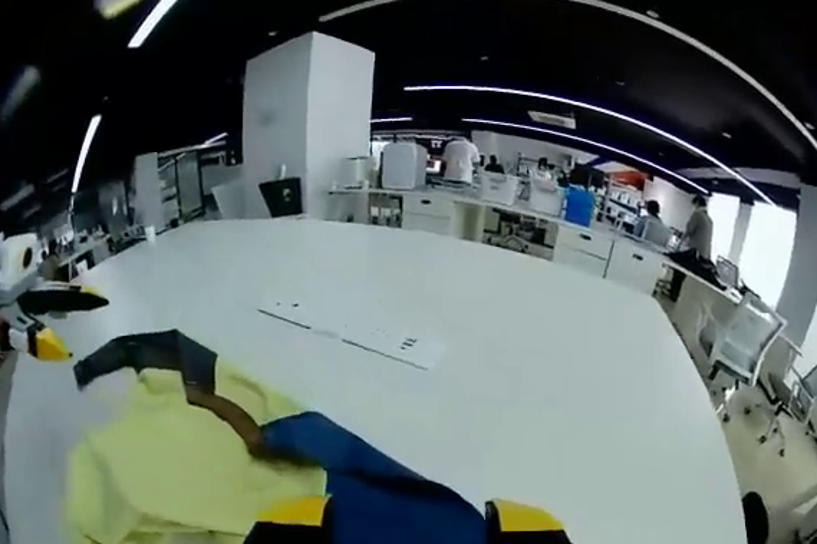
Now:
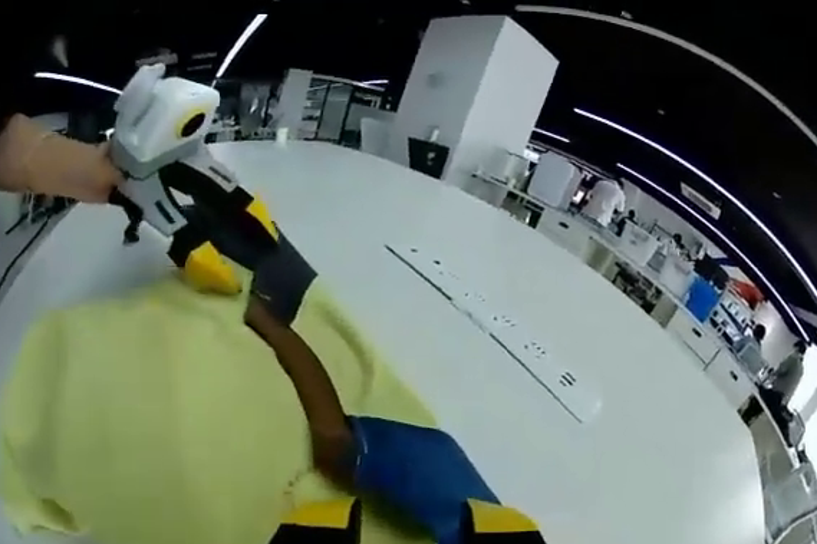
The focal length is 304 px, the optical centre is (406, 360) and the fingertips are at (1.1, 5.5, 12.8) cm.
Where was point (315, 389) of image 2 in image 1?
[240, 421]
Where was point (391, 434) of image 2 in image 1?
[285, 424]
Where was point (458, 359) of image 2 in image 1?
[321, 366]
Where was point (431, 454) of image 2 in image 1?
[309, 425]
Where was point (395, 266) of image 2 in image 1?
[267, 321]
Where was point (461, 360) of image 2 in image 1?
[323, 366]
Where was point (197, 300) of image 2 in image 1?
[157, 401]
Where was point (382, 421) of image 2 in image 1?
[279, 420]
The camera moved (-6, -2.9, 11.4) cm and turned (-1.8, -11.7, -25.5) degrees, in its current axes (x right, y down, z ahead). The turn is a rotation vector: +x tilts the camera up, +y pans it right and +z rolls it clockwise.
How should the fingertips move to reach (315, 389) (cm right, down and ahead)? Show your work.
In image 1: (240, 421)
Lens distortion: too large to triangulate
Depth ≈ 16.3 cm
Right of the camera ≈ -5.1 cm
Down from the camera ≈ 1.6 cm
Offset = (right, down, depth) - fingertips = (-5.1, 1.6, 16.3) - (1.1, 5.5, 12.8) = (-6.2, -3.9, 3.5) cm
Would closing now pinch that exact spot? no
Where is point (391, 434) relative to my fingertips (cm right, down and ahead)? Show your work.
In image 1: (285, 424)
Lens distortion: small
Corrected for the turn = (285, 424) rotated by (1.8, 11.7, 25.5) degrees = (338, 369)
Disparity in y = 369 - 434 = -65 px
Pixels from centre = 369 - 360 = 9 px
Depth = (focal length × move down - pixels from centre × move ahead) / disparity = (304 × (-2.9) - 9 × 11.4) / (-65) = (-881.6 - 102.6) / (-65) = -984.2 / (-65) = 15.1 cm
Right of the camera = (x - centre x) × depth / focal length = (391 - 406) × 15.1 / 304 = -0.7 cm
Down from the camera = (y - centre y) × depth / focal length = (434 - 360) × 15.1 / 304 = 3.7 cm
Offset = (right, down, depth) - fingertips = (-0.7, 3.7, 15.1) - (1.1, 5.5, 12.8) = (-1.8, -1.8, 2.3) cm
Would closing now pinch that exact spot? no
